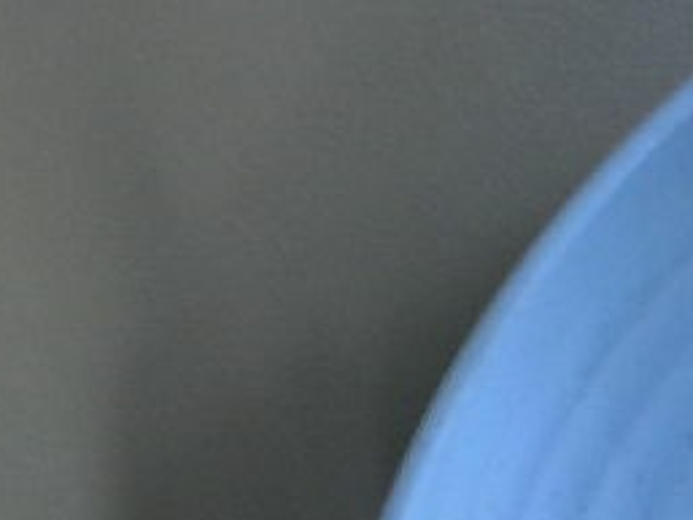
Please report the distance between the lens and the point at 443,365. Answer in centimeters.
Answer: 16.5 centimeters
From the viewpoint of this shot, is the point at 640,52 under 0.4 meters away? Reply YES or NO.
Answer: YES
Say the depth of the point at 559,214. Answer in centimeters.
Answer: 16.5 centimeters
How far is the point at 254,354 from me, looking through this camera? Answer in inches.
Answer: 6.4 inches
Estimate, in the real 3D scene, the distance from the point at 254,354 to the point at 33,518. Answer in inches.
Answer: 1.4 inches
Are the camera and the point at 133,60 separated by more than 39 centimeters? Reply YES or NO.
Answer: NO
